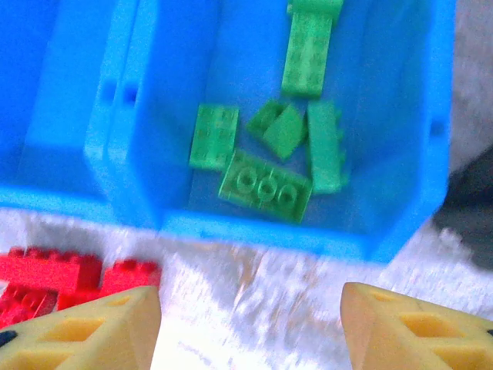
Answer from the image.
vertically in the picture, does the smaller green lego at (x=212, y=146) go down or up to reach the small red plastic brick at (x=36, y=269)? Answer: down
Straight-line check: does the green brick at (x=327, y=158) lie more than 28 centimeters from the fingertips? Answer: no
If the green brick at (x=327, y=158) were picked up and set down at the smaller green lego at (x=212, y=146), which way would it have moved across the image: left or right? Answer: left
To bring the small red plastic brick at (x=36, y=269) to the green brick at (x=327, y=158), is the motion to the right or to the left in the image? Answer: right
